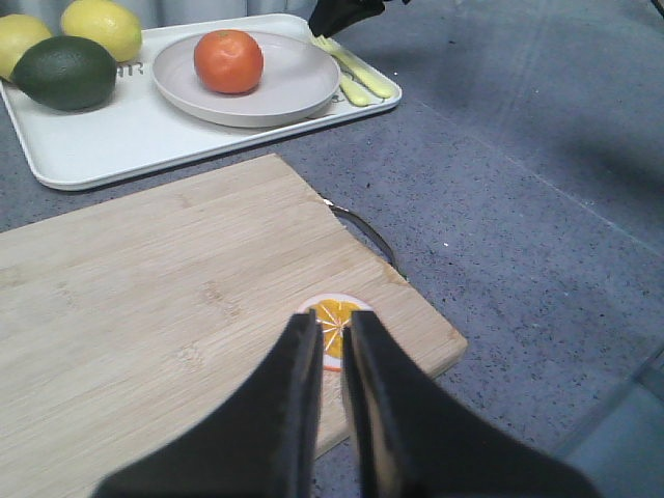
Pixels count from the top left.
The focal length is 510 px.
Q1. Is it more than 10 cm from the camera to the spot at column 123, row 435? Return a boolean.
A1. True

Q2. Is it more than 92 cm from the camera to the spot at column 377, row 209? Return a boolean.
A2. False

Q3. Is it more than 20 cm from the camera to the spot at column 349, row 164? Return a boolean.
A3. True

Q4. Is it more than 74 cm from the camera to the spot at column 56, row 225? Return a boolean.
A4. False

Q5. Is it more than 15 cm from the camera to the spot at column 84, row 266? Return a boolean.
A5. True

Q6. Is it more than 18 cm from the camera to the spot at column 441, row 285? Return a boolean.
A6. True

Q7. distance camera the spot at column 557, row 437
(in centimeters)
A7. 29.9 cm.

